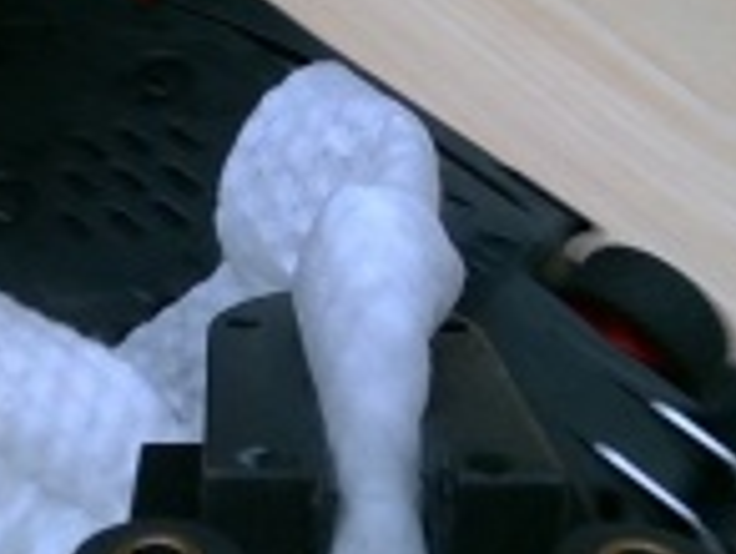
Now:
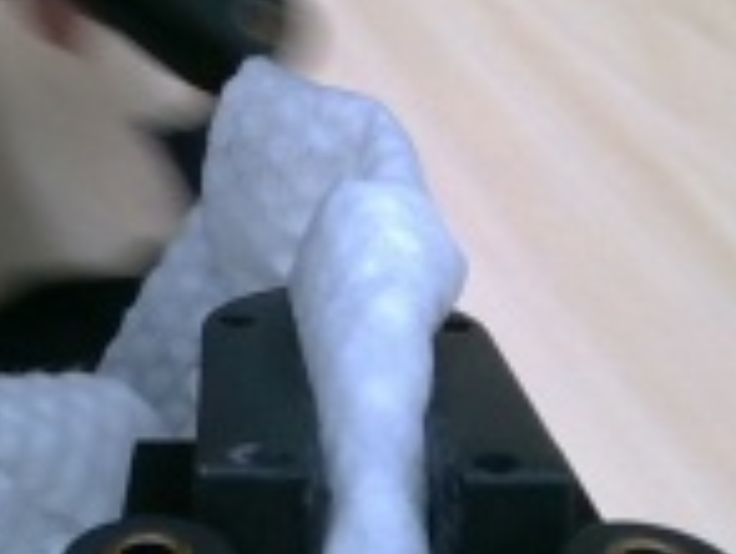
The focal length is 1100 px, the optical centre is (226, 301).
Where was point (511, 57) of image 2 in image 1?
out of view
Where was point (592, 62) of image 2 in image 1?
out of view
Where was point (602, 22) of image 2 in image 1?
out of view
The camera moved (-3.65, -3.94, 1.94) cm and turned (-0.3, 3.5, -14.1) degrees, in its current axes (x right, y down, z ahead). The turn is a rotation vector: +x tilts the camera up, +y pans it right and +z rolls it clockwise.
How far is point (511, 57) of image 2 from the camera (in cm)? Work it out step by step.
Same point in image 1: out of view, so can't triangulate
Depth ≈ 20.5 cm
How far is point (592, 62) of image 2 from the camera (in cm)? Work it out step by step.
Same point in image 1: out of view, so can't triangulate
Depth ≈ 20.8 cm
